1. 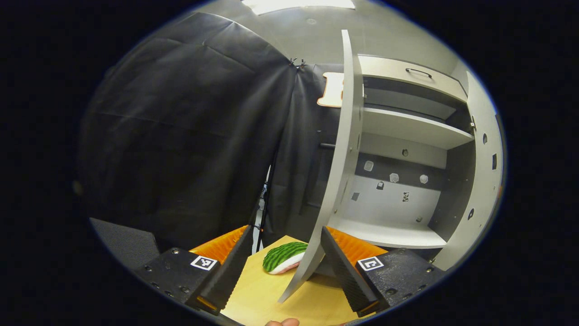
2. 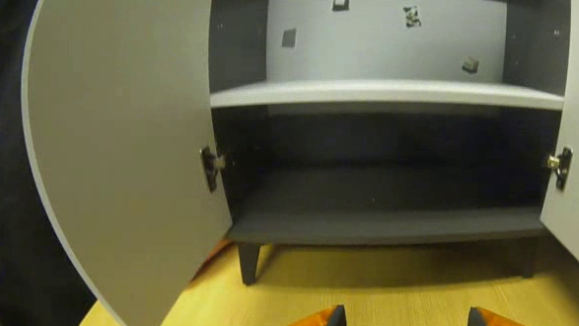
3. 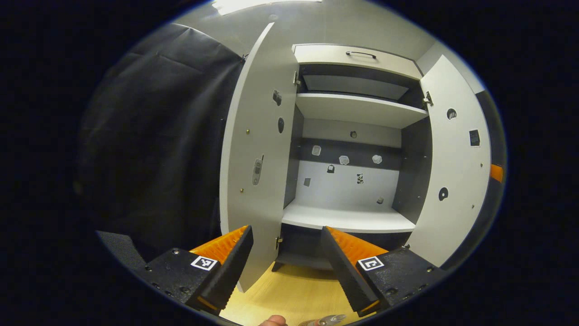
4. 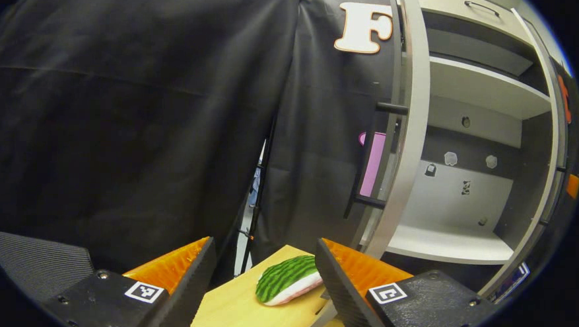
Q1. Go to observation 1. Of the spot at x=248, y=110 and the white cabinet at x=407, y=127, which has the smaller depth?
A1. the white cabinet at x=407, y=127

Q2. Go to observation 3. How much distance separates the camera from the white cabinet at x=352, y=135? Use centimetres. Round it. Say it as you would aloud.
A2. fifty-eight centimetres

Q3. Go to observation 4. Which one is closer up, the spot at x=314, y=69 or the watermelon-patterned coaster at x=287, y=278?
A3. the watermelon-patterned coaster at x=287, y=278

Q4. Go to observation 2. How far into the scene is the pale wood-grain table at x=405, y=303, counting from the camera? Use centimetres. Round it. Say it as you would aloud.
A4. thirty-five centimetres

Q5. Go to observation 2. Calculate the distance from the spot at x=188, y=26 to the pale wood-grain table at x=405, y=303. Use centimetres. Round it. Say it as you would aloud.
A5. forty-six centimetres

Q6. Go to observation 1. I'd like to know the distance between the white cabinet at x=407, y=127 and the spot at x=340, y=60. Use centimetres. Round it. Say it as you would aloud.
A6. eighty-eight centimetres

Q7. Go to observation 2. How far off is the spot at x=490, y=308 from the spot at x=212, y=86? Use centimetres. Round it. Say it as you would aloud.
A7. forty-eight centimetres

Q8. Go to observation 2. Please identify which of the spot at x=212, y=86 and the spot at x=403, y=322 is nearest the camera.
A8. the spot at x=403, y=322

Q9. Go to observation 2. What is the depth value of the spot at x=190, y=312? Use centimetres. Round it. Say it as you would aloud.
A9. forty-one centimetres

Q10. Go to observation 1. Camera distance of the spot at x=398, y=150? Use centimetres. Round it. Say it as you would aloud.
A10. fifty-one centimetres

